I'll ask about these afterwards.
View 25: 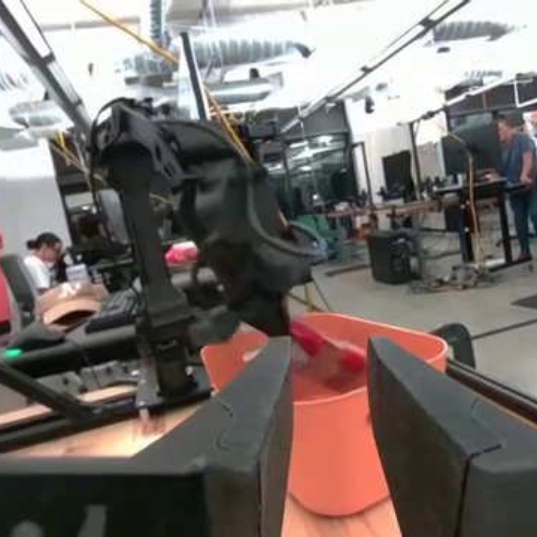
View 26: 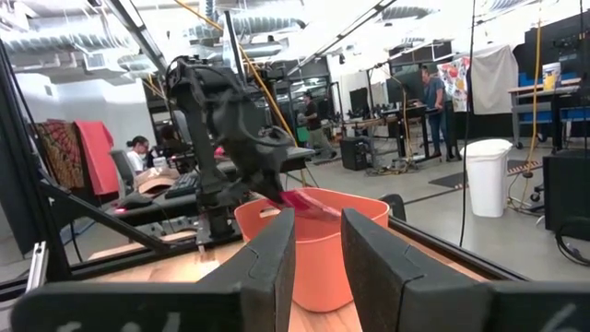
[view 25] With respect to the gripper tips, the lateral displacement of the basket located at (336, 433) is 2.7 centimetres right.
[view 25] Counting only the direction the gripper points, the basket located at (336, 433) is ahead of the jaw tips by 23.0 centimetres.
